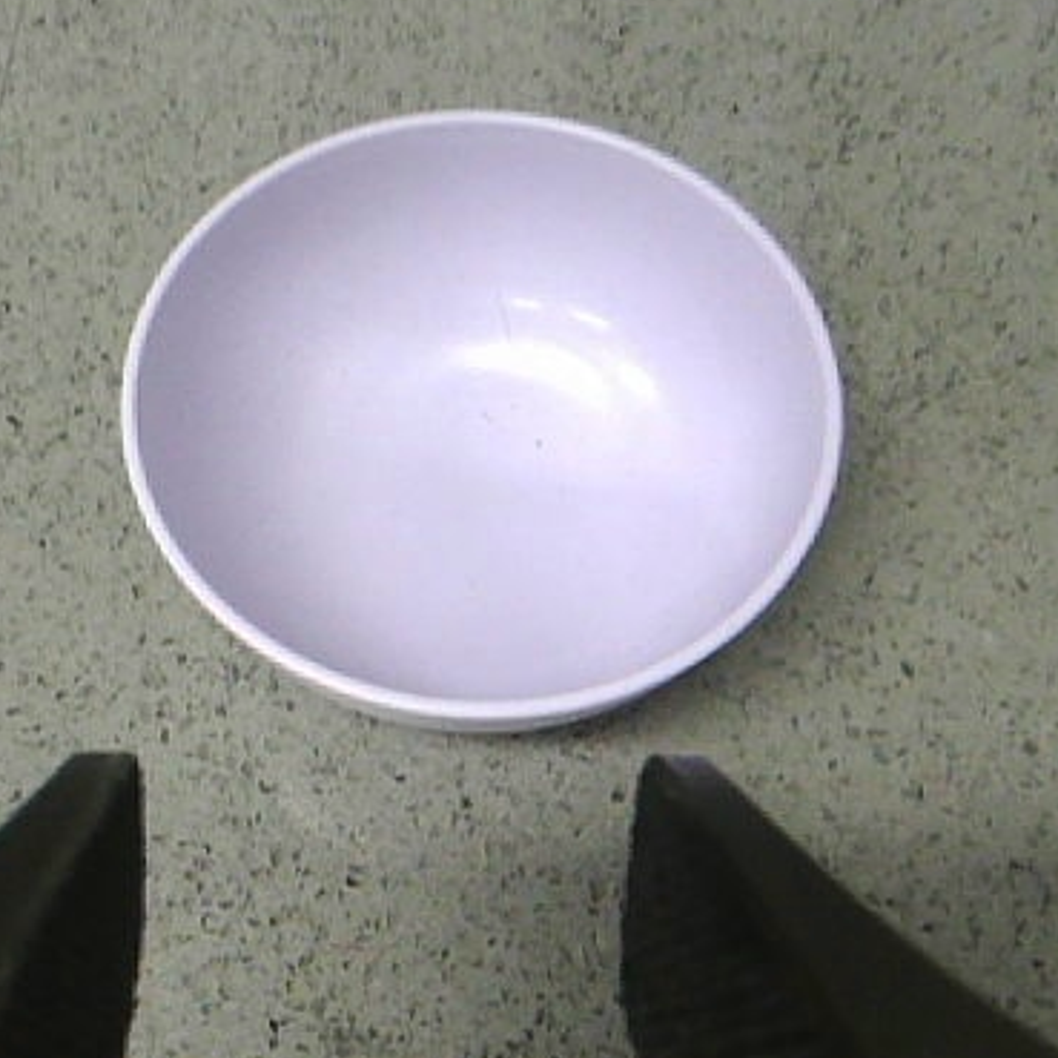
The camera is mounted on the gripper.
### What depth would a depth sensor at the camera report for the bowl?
0.317 metres.

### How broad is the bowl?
0.130 metres.

